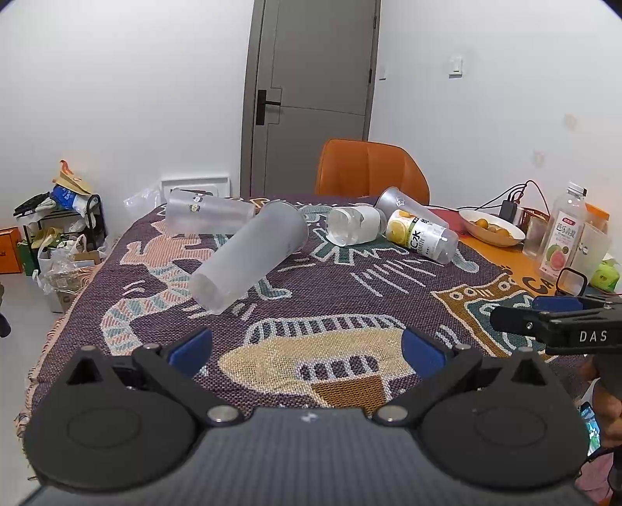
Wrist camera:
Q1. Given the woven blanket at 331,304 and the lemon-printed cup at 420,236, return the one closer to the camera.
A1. The woven blanket

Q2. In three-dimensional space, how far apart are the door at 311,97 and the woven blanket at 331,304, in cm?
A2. 173.9 cm

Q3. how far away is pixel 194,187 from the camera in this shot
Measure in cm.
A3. 172.2 cm

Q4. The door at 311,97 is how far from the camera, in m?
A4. 1.686 m

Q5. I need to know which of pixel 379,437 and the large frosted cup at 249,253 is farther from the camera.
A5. The large frosted cup at 249,253

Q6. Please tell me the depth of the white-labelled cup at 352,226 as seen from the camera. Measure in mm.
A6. 468 mm

